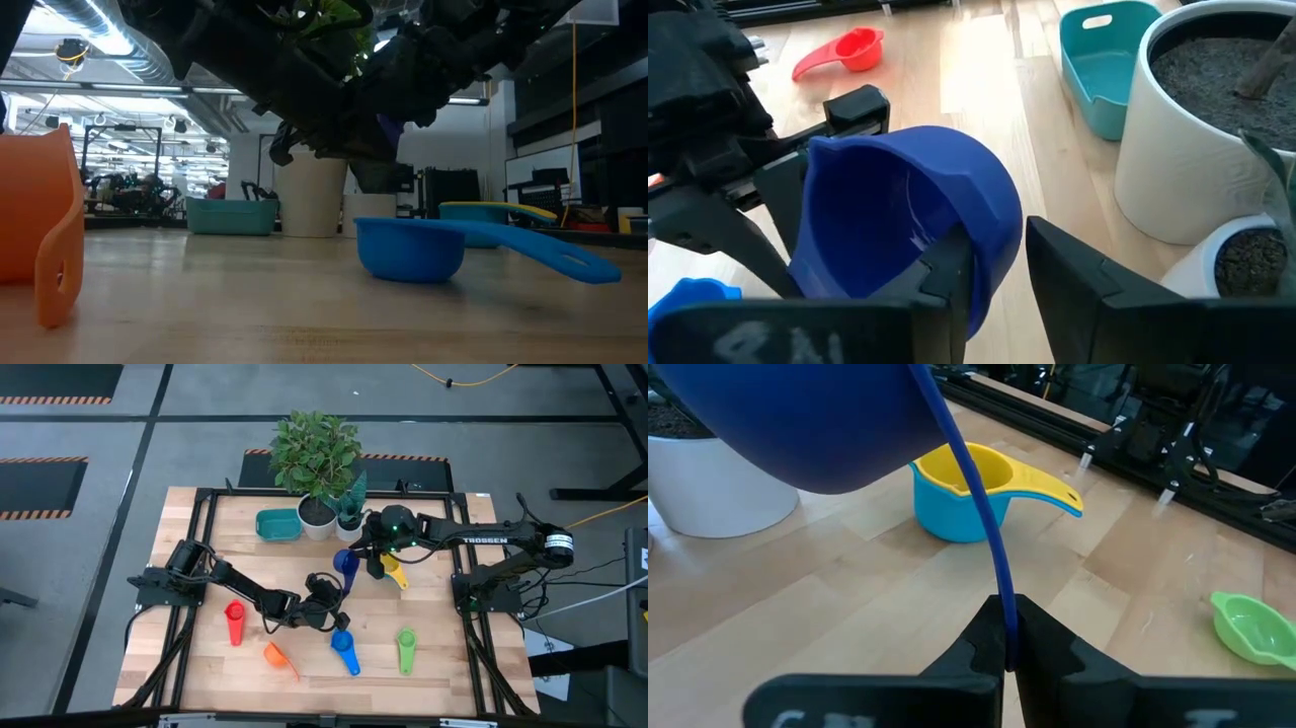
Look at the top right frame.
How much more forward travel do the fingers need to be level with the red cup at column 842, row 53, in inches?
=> 14.6in
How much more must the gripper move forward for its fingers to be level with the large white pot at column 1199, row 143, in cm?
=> 7.1cm
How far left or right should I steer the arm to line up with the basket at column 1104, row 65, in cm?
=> right by 15.2cm
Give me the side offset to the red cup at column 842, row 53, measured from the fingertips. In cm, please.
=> left by 18.1cm
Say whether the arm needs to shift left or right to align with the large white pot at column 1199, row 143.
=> right
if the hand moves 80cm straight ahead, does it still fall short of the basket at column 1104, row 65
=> nope
